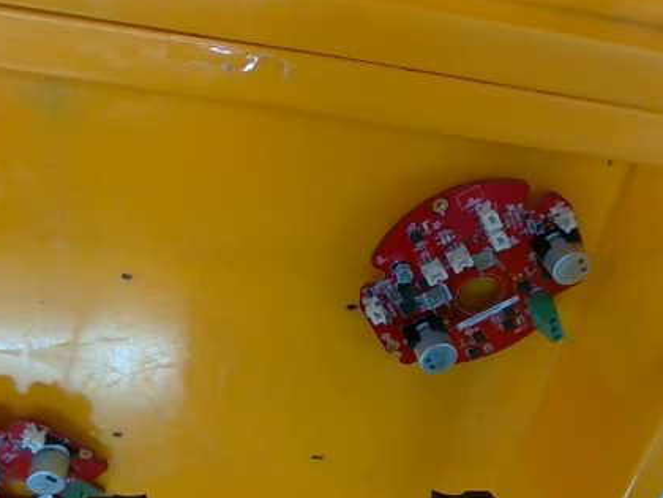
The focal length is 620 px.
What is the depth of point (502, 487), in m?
0.314
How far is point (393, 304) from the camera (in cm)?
25.2
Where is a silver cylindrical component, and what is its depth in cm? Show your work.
Pixel: (49, 468)
Endpoints: (32, 464), (67, 474)
Size in the image = √((67 − 32)² + (474 − 464)²) = 36 px
True size ≈ 1.5 cm
Depth = focal length × true size ÷ size in the image = 620 × 1.5 ÷ 36 = 25.8 cm
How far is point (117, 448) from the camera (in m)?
0.292
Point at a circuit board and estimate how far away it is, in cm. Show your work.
Pixel: (482, 269)
Endpoints: (360, 302), (581, 243)
Size in the image = √((581 − 360)² + (302 − 243)²) = 229 px
True size ≈ 8.8 cm
Depth = focal length × true size ÷ size in the image = 620 × 8.8 ÷ 229 = 23.8 cm
